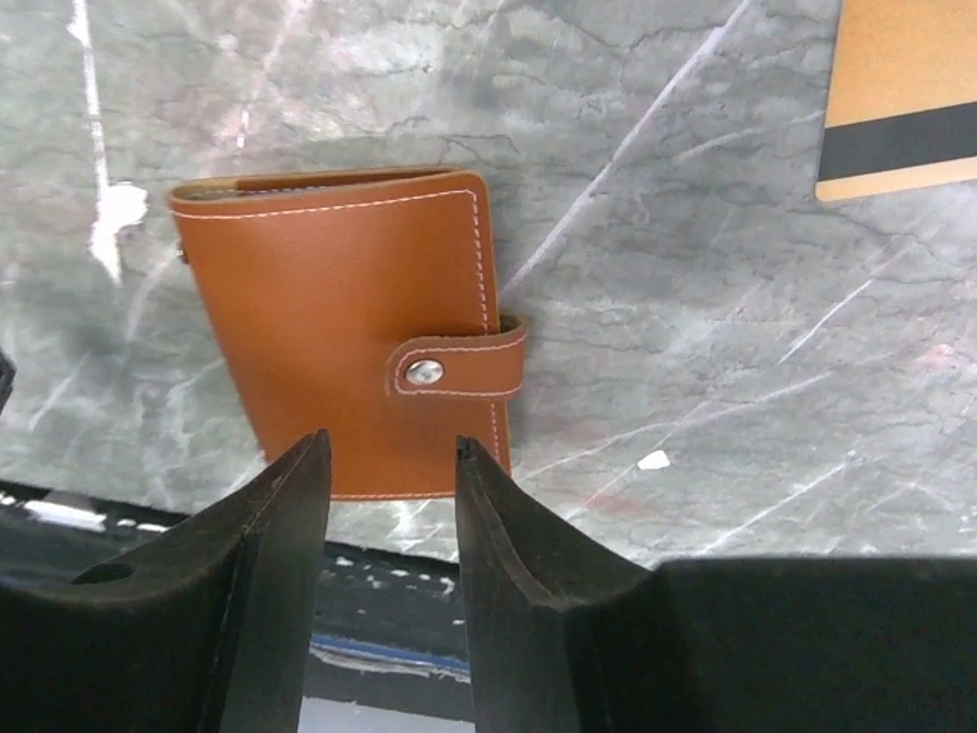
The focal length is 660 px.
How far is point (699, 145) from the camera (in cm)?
15.1
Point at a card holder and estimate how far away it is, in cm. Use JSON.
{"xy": [341, 258], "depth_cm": 15.8}
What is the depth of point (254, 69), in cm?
14.9
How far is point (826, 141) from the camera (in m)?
0.15
